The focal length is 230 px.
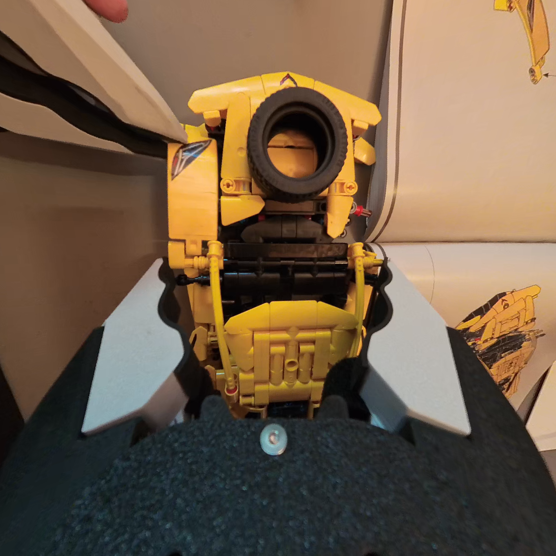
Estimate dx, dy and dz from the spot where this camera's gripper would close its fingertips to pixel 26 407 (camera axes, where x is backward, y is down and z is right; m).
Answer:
(-0.037, 0.120, -0.204)

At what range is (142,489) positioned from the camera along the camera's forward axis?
0.140 feet

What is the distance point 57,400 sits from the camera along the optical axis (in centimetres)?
6.1

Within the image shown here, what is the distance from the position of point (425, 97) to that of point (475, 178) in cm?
6.1

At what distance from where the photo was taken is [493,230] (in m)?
0.17

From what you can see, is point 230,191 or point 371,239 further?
point 371,239

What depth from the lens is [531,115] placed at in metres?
0.15

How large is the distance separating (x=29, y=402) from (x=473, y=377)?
29.3 centimetres

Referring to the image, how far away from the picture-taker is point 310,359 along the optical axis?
0.413 feet

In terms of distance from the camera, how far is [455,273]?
0.525ft

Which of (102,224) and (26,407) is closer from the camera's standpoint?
(102,224)

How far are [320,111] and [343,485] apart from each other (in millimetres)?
121

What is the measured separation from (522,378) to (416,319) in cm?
25.1

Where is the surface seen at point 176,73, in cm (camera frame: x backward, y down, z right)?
(-13.5, -11.8, -5.9)

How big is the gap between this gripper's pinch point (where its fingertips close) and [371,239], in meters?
0.07

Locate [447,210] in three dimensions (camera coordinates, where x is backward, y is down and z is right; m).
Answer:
(-0.157, -0.045, 0.115)

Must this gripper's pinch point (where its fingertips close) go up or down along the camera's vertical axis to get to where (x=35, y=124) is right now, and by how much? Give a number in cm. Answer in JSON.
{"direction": "up", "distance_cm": 4.9}

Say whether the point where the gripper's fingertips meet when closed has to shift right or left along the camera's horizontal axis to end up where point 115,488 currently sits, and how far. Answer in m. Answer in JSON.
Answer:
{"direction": "left", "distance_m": 0.029}

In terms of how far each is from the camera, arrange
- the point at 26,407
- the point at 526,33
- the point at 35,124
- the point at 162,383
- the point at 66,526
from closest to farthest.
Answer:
the point at 66,526 → the point at 162,383 → the point at 35,124 → the point at 526,33 → the point at 26,407

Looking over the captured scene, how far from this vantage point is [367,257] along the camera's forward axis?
138mm

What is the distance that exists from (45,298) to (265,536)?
0.21 metres

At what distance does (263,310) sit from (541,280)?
198 millimetres

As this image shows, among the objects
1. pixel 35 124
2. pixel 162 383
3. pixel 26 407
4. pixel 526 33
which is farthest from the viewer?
pixel 26 407

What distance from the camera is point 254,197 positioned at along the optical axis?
4.69 inches

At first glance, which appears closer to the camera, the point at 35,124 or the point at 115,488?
the point at 115,488

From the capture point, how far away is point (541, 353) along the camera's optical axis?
8.14 inches

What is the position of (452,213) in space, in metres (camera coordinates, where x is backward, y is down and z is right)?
(-0.159, -0.044, 0.119)
